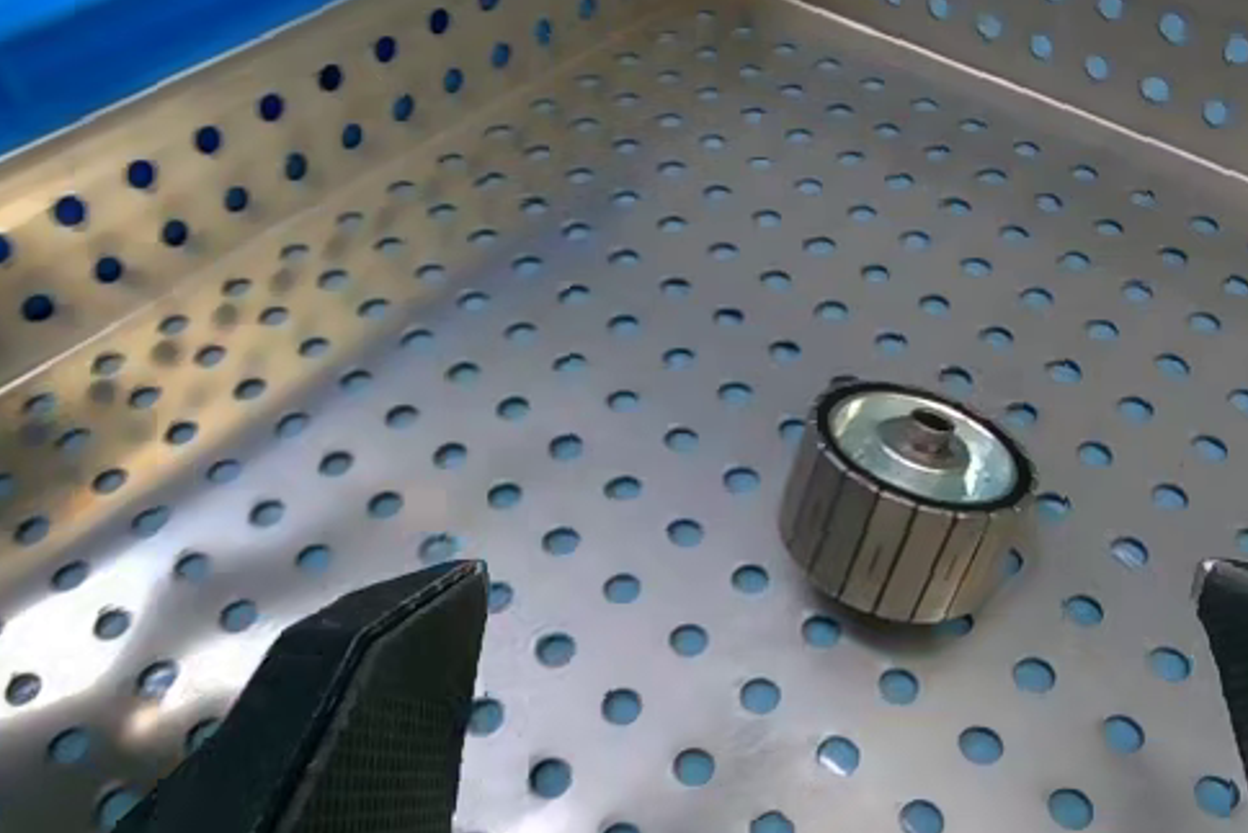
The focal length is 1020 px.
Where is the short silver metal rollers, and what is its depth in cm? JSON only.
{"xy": [903, 511], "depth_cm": 15.3}
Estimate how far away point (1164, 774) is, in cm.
15.1
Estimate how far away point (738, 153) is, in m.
0.255
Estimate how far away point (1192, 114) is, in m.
0.242
